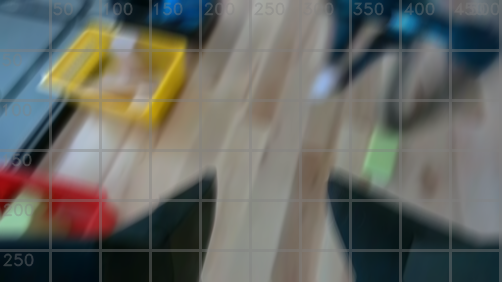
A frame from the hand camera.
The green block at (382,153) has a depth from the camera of 11.8 in.
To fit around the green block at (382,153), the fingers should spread 1.3 in.
